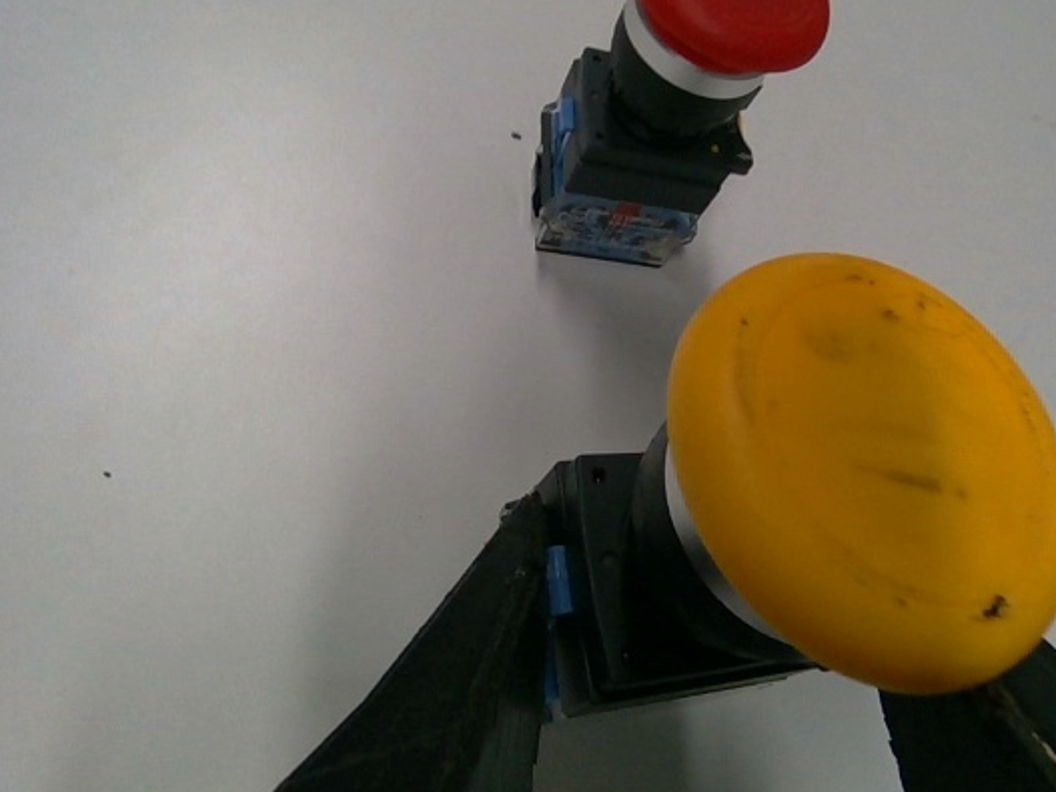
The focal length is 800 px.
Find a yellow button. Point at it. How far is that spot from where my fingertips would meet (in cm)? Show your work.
Where the fingertips would meet: at (686, 526), depth ≈ 10.0 cm
Yellow button: at (862, 456), depth ≈ 6.2 cm
Ahead = object depth - fingertip depth = 6.2 - 10.0 = -3.8 cm
Right of the fingertips ≈ 1.1 cm
Down from the fingertips ≈ -1.4 cm
Distance = √(ahead² + right² + down²) = √((-3.8)² + 1.1² + (-1.4)²) = 4.2 cm
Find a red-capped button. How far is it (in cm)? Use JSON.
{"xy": [686, 49], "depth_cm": 12.8}
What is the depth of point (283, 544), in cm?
13.9
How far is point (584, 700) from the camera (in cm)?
9.2
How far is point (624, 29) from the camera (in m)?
0.139
